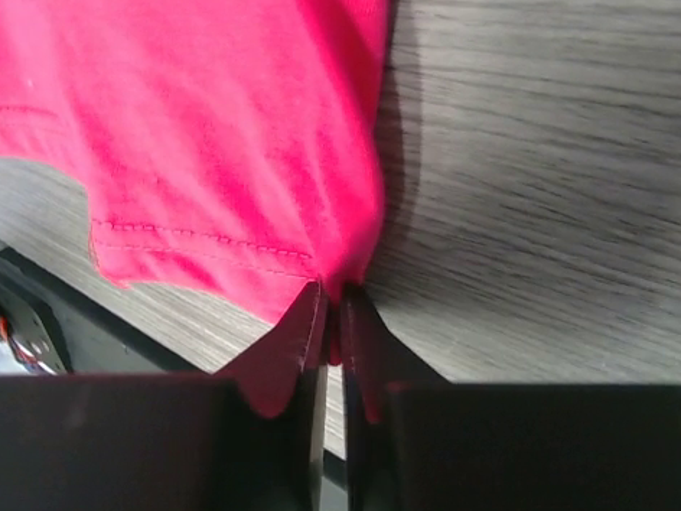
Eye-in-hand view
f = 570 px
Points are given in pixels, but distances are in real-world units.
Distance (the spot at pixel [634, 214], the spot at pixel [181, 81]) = 10.7 centimetres
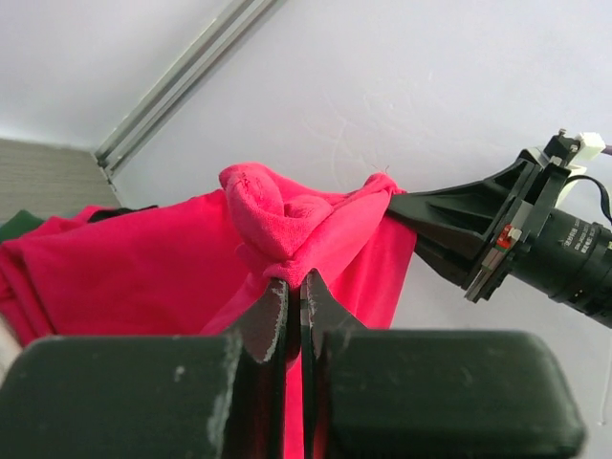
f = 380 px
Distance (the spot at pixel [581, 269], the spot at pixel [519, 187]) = 6.6 centimetres
